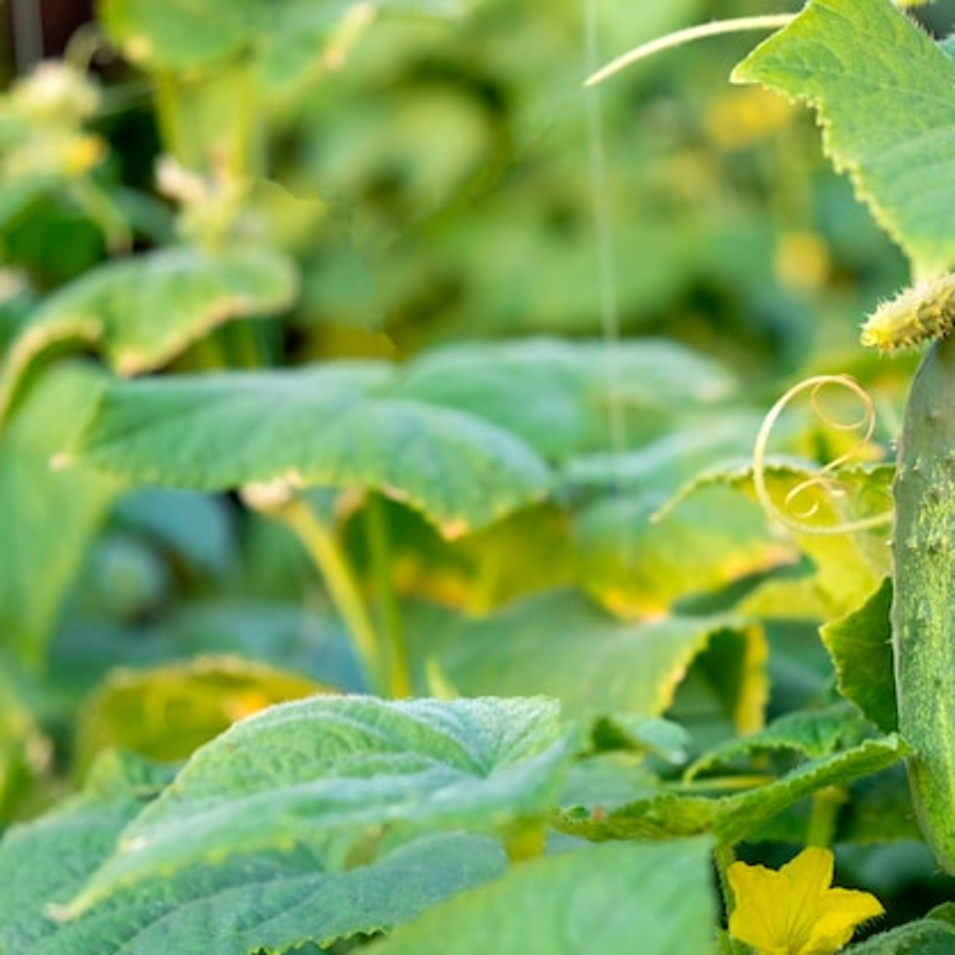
camera depth of the green leaf at (344, 784) (metres): 0.466
